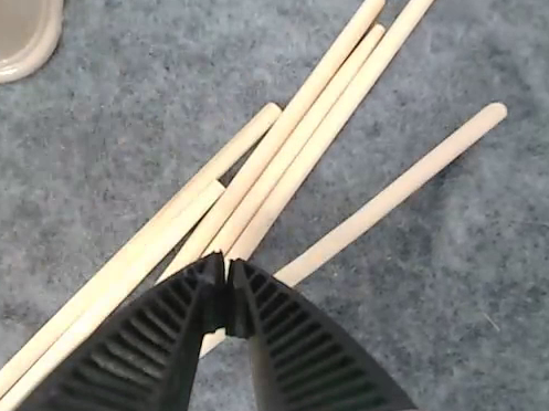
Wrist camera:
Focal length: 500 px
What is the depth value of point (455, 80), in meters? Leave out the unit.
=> 0.141
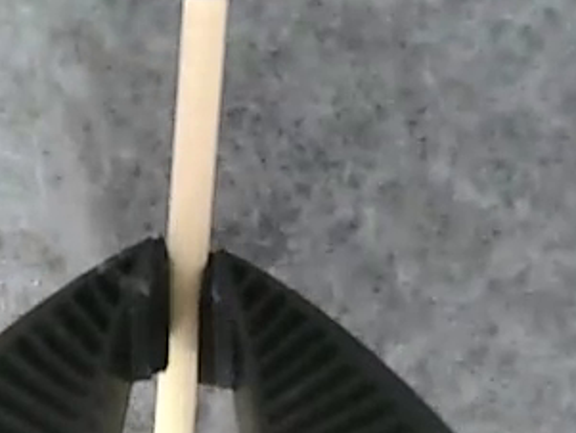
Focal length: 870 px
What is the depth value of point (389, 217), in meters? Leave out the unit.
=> 0.129
